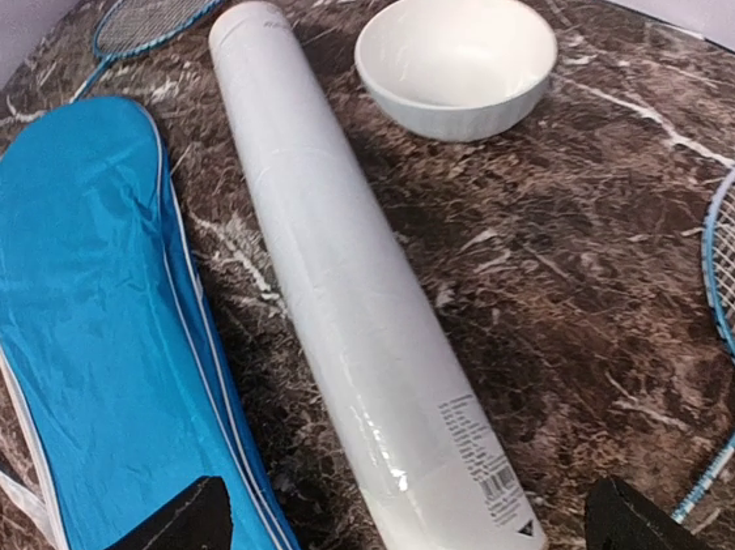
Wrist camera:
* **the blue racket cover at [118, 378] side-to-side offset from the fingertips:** Left: 175 mm
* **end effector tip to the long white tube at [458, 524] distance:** 71 mm
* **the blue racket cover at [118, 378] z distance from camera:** 228 mm
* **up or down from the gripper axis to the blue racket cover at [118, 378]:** Down
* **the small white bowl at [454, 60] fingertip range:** 275 mm
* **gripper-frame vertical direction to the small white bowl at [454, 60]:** Up
